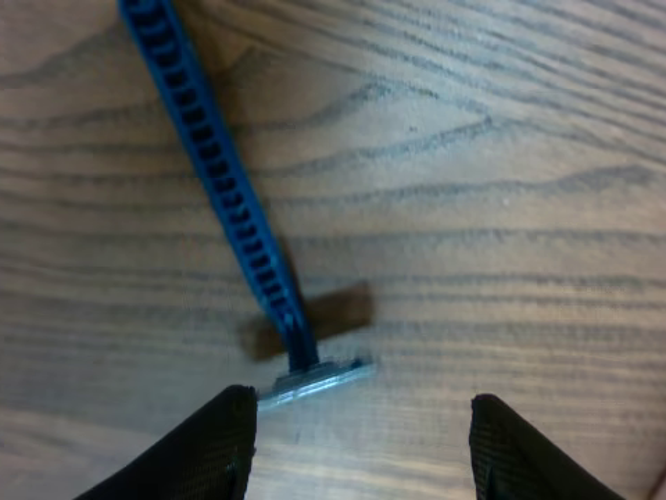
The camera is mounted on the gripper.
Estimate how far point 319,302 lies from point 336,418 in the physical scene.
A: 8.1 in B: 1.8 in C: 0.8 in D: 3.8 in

B

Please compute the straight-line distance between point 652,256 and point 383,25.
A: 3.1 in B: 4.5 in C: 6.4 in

B

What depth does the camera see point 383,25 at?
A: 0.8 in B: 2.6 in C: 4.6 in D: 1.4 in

C

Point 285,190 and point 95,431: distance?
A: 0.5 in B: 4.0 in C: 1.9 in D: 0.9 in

B

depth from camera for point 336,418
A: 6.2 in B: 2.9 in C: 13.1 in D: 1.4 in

A

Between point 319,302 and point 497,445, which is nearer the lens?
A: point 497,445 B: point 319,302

A

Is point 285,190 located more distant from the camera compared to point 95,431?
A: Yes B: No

B

